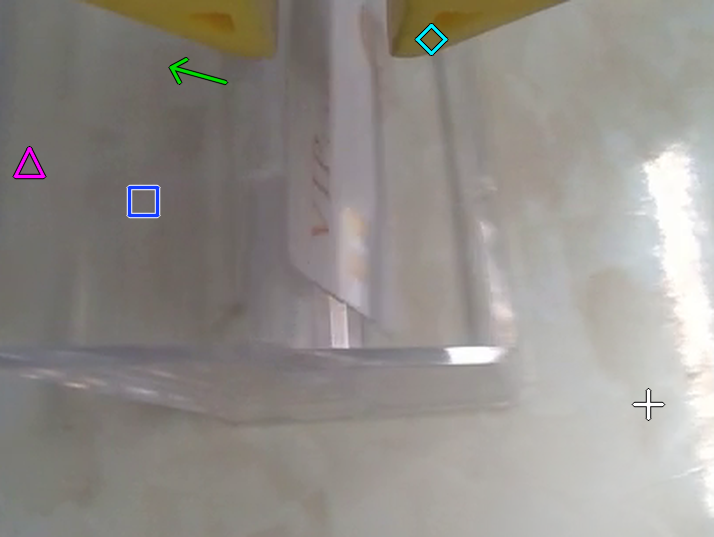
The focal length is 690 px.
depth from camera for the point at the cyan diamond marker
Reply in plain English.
Around 85 mm.
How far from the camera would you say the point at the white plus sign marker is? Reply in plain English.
The depth is 142 mm.
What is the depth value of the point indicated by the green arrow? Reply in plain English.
The depth is 157 mm.
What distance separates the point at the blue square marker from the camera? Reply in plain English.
Looks like 146 mm.
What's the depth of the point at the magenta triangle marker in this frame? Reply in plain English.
Somewhere near 147 mm.
